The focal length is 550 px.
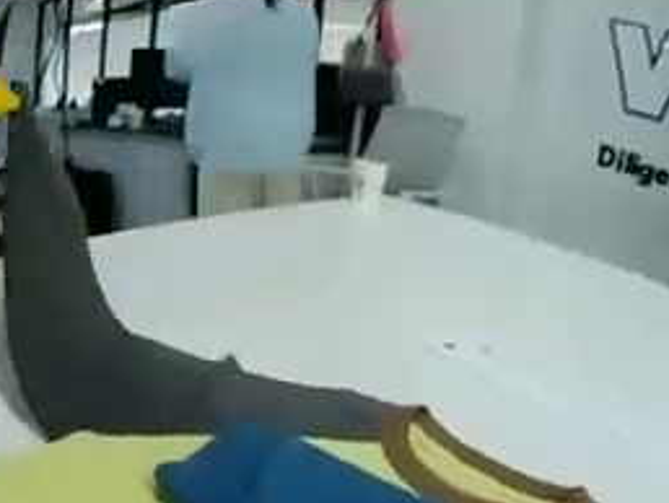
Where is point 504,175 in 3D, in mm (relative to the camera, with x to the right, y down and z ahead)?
(793, -380, 2498)

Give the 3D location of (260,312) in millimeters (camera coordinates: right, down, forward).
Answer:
(-67, 55, 497)

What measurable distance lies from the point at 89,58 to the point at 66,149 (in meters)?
3.73

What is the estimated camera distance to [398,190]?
8.174 feet

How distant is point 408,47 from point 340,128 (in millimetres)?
549

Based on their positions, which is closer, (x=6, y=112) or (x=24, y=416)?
(x=24, y=416)

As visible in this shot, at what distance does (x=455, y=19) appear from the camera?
2469 millimetres

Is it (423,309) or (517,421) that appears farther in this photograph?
(423,309)

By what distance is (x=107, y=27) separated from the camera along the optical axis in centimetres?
548.8

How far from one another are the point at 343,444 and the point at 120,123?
8.610 ft

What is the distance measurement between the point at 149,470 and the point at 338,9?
3.97 metres

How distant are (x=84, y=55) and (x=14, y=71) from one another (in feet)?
3.42

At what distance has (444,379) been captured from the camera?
0.41m

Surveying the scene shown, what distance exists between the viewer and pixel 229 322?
1.526 feet

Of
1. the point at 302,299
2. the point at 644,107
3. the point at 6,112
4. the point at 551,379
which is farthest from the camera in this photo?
the point at 644,107

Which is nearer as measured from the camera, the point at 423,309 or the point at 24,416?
the point at 24,416

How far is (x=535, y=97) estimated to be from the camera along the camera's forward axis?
2508 mm

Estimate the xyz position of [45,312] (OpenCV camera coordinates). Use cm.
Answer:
(-21.1, 3.8, 36.3)

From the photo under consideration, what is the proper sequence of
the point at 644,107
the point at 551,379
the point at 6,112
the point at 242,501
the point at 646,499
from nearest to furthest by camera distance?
the point at 242,501, the point at 646,499, the point at 6,112, the point at 551,379, the point at 644,107

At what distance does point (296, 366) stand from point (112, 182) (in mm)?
2406

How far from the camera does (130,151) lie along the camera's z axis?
2404mm

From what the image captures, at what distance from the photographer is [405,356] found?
444 mm

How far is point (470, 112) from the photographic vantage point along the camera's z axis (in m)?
2.50
